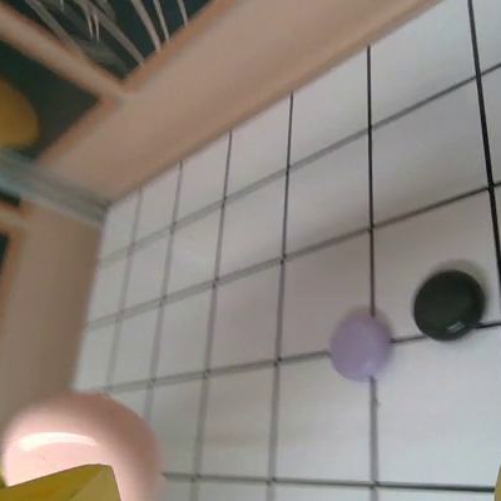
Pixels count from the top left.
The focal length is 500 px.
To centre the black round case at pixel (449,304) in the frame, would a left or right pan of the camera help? right
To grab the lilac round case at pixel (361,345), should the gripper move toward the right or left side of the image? right
